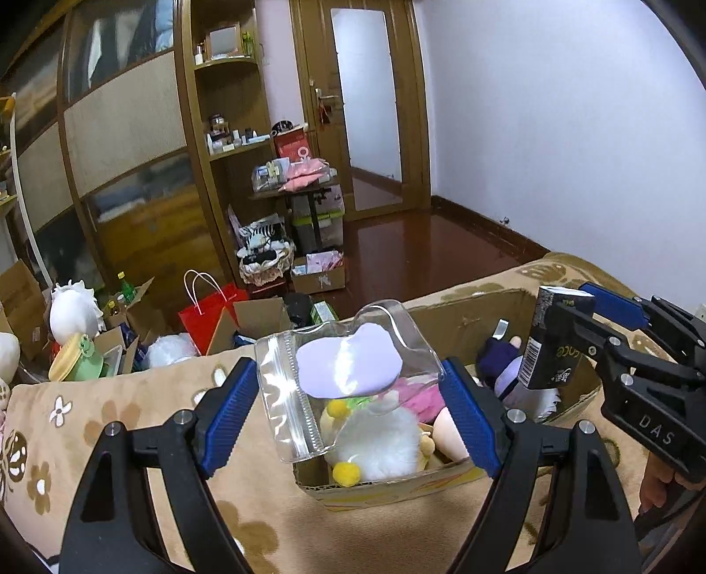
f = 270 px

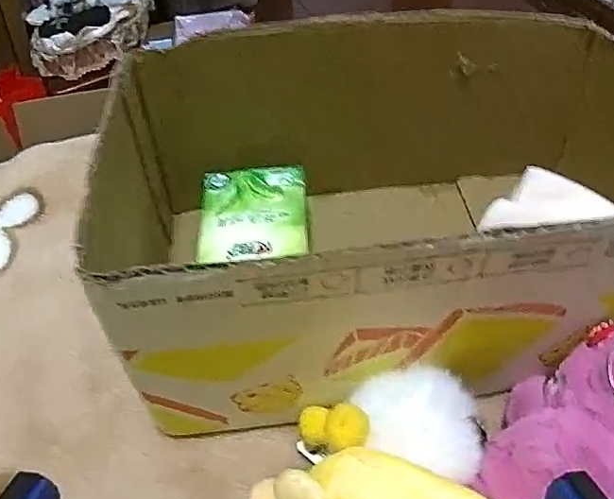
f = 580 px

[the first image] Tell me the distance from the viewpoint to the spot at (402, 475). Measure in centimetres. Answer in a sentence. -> In camera coordinates, the spot at (402, 475) has a depth of 12.8 cm.
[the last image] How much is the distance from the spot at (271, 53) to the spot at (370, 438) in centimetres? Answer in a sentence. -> The actual distance between the spot at (271, 53) and the spot at (370, 438) is close to 17.6 cm.
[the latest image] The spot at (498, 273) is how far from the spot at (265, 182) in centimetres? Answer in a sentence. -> The vector from the spot at (265, 182) to the spot at (498, 273) has a length of 14.4 cm.
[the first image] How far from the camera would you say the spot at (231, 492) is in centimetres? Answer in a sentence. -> The spot at (231, 492) is at a depth of 20.2 cm.
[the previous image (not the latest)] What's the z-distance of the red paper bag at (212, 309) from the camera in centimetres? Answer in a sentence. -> The red paper bag at (212, 309) has a depth from the camera of 73.5 cm.
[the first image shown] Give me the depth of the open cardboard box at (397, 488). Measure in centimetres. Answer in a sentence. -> The open cardboard box at (397, 488) is at a depth of 14.3 cm.
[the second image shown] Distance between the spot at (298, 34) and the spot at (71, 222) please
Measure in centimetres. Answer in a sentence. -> distance from the spot at (298, 34) to the spot at (71, 222) is roughly 18.1 cm
